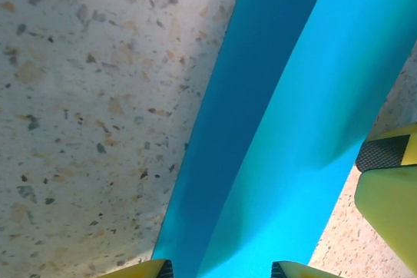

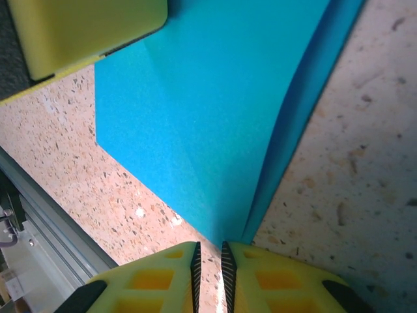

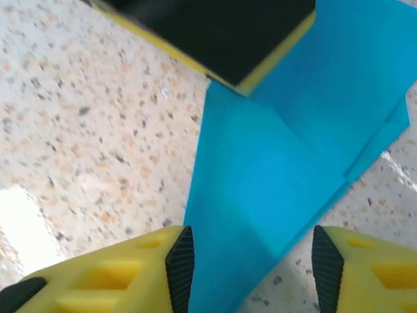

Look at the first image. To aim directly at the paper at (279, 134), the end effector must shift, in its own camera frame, up.
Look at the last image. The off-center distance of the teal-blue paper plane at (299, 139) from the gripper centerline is 21 millimeters to the right.
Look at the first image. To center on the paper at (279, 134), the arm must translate right.
